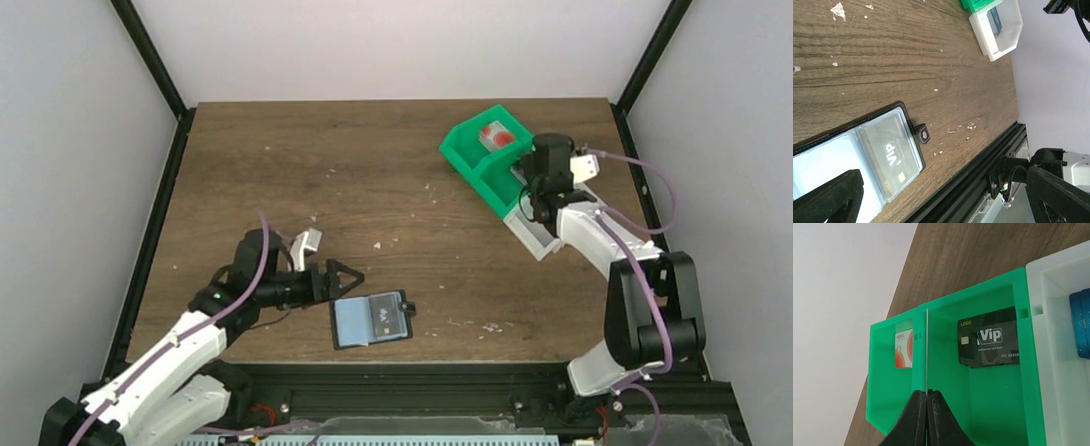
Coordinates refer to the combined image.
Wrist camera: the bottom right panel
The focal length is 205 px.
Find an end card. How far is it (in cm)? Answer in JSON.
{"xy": [1082, 324], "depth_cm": 15.7}
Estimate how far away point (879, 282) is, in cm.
40.9
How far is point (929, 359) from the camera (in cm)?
21.9
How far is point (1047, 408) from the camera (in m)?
0.121
